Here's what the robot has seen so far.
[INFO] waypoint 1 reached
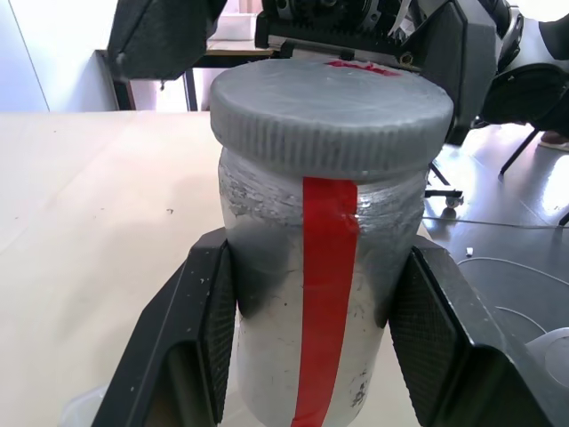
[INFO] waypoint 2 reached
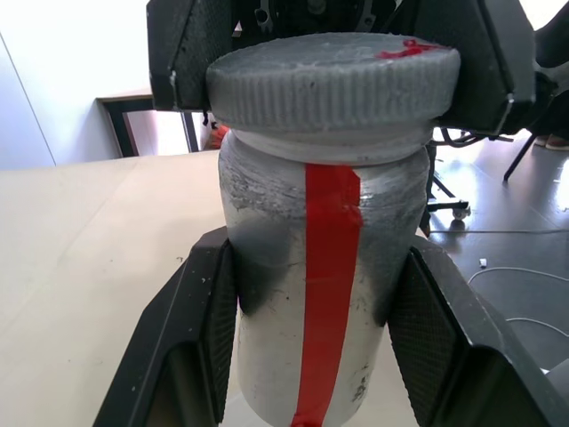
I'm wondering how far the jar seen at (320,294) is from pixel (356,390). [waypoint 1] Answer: A straight line from pixel (356,390) to the jar seen at (320,294) would be 39mm long.
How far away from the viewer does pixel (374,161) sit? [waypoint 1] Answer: The depth of pixel (374,161) is 57mm.
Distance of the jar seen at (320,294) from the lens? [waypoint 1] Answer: From where the picture was taken, the jar seen at (320,294) is about 70mm away.
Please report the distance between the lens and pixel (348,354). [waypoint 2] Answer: The distance between the lens and pixel (348,354) is 83mm.
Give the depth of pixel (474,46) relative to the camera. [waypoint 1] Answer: The camera's distance to pixel (474,46) comes out to 82mm.
